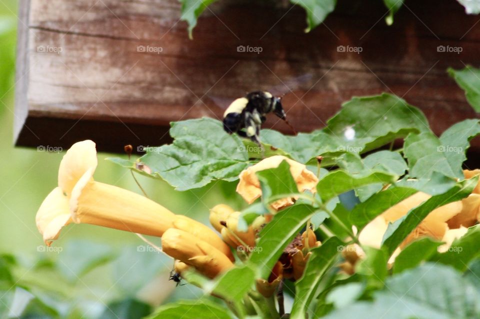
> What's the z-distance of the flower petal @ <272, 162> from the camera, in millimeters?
It's about 276 millimeters away.
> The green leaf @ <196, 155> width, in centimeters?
Something like 2.5 centimeters.
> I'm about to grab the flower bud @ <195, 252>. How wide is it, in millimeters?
It's about 9 millimeters across.
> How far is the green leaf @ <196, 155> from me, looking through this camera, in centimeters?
Roughly 32.1 centimeters.
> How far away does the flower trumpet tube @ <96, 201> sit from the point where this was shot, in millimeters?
Maybe 292 millimeters.
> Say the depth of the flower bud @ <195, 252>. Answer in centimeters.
Its depth is about 28.4 centimeters.
